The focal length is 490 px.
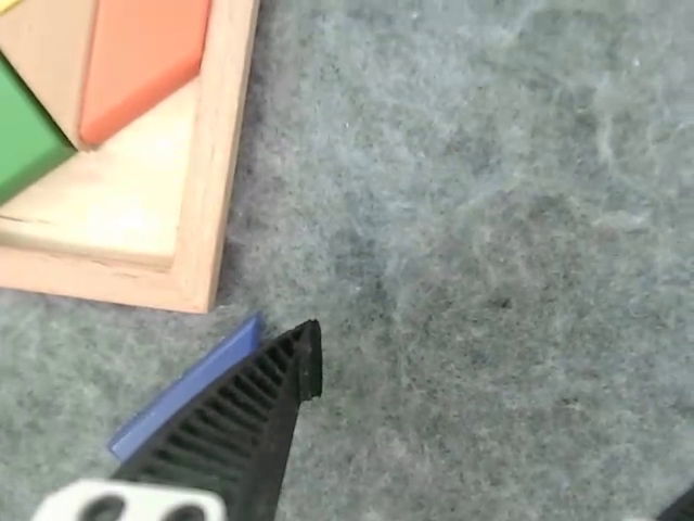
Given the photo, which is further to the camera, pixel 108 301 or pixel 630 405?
pixel 630 405

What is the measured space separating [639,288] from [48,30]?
0.171m

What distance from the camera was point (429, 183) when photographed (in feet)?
0.452

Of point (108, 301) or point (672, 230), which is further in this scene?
point (672, 230)

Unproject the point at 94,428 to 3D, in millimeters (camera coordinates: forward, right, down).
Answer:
(133, -66, 46)

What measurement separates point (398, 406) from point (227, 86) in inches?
3.81

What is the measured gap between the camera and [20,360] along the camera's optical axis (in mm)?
131

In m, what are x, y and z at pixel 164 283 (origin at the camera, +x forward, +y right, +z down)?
(0.123, -0.044, 0.007)

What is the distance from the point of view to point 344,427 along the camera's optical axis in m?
0.138

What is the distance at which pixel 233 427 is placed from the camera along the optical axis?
90 mm

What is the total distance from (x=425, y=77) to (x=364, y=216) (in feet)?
0.138

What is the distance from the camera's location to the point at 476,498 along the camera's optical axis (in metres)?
0.141

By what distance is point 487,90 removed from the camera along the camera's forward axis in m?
0.138

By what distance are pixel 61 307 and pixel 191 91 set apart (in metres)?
0.067

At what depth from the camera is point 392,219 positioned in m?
0.137

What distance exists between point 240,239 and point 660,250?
0.120 metres

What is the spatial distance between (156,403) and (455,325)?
0.274 ft

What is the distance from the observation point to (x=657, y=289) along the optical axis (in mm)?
144

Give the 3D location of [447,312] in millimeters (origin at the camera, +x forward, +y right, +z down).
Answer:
(139, 30, 16)

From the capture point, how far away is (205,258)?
12.4 centimetres
